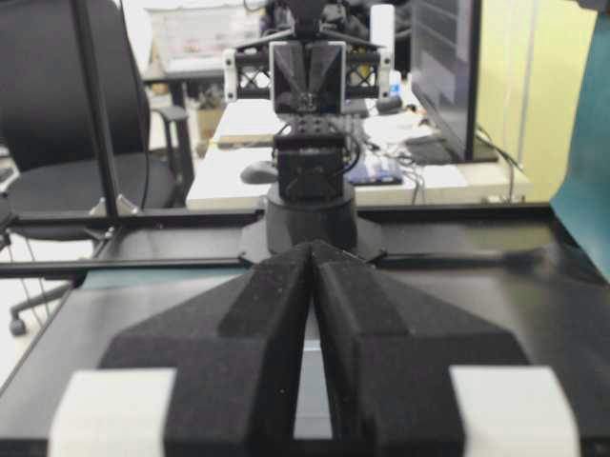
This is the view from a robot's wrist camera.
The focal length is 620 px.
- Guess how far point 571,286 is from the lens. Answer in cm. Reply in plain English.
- The depth of point 571,286 is 73.1 cm.
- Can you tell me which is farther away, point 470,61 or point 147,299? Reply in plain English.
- Given point 470,61 and point 147,299, the farther one from the lens is point 470,61.
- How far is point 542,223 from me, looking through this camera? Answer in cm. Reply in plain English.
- The z-distance from the camera to point 542,223 is 89.3 cm.
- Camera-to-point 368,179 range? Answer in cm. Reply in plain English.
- The estimated depth of point 368,179 from the camera is 117.3 cm.
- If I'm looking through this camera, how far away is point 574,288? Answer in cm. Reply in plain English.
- Measured from the camera, point 574,288 is 72.7 cm away.
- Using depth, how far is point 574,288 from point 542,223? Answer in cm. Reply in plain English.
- distance from point 574,288 to point 542,223 is roughly 18.7 cm
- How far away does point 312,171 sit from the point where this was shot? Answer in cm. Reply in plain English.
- In camera coordinates, point 312,171 has a depth of 74.0 cm.
